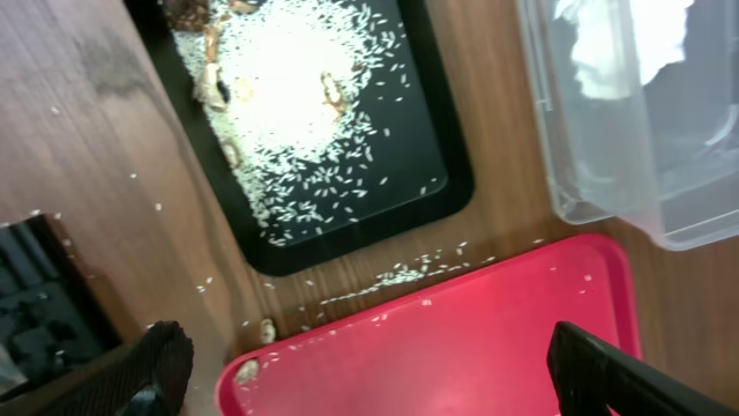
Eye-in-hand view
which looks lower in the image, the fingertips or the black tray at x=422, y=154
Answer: the fingertips
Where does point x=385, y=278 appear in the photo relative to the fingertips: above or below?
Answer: above
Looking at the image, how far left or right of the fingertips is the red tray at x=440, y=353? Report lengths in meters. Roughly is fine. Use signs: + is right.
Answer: 0.07
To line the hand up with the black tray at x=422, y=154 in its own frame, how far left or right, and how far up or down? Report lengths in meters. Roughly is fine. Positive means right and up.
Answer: [0.04, -0.03]
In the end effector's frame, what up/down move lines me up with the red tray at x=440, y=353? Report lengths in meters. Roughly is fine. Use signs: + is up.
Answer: -0.22
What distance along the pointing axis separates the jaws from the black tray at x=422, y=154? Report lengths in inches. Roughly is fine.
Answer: 9
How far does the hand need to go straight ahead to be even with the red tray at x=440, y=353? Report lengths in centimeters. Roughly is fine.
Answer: 20
